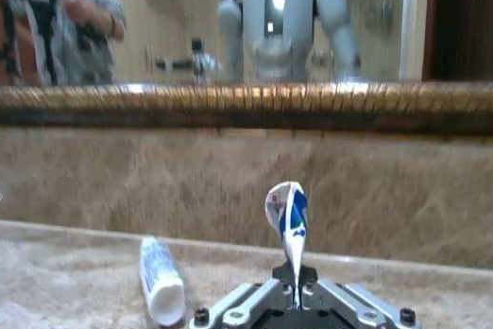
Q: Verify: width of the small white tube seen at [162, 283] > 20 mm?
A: yes
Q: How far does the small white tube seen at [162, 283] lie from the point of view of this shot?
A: 29.0 cm
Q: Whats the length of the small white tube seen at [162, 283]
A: 9.9 cm
